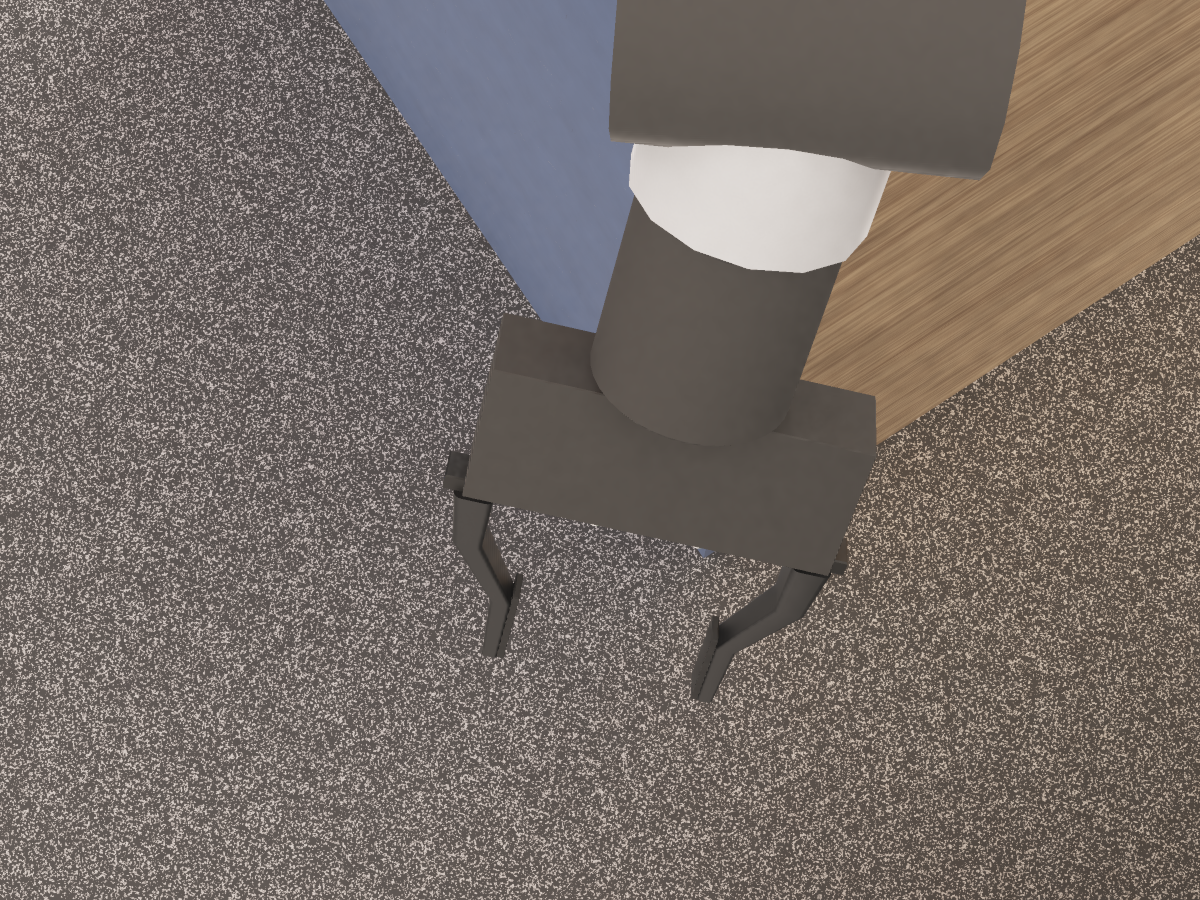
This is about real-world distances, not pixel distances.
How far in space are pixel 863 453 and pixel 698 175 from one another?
4.81 inches

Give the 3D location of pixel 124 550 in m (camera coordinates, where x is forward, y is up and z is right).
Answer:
(2.012, -0.090, -0.428)

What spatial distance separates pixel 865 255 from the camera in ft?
4.280

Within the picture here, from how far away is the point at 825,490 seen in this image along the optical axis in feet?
2.295

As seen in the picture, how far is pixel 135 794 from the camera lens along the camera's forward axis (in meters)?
1.962

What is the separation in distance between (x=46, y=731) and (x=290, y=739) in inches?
8.51

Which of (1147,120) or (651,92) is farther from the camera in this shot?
(1147,120)

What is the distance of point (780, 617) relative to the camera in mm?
747

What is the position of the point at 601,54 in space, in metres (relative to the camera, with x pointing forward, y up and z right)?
(1.239, 0.219, 0.001)

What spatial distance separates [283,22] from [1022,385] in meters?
0.776

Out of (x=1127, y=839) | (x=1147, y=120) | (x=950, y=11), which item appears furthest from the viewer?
(x=1127, y=839)

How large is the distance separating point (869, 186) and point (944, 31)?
6.7 centimetres

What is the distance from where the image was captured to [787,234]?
61.5cm

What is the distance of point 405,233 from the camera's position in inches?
81.85

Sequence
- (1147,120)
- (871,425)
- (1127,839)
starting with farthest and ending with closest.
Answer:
(1127,839) > (1147,120) > (871,425)

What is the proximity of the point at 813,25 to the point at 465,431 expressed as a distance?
1.488 metres

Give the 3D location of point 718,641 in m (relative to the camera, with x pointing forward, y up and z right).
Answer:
(0.764, -0.065, 0.041)

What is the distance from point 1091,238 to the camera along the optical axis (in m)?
1.731

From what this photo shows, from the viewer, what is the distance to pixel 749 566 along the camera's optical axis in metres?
2.005

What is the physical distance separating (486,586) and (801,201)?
0.672ft

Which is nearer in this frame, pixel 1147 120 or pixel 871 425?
pixel 871 425

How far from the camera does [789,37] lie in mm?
562

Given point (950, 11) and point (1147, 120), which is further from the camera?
point (1147, 120)
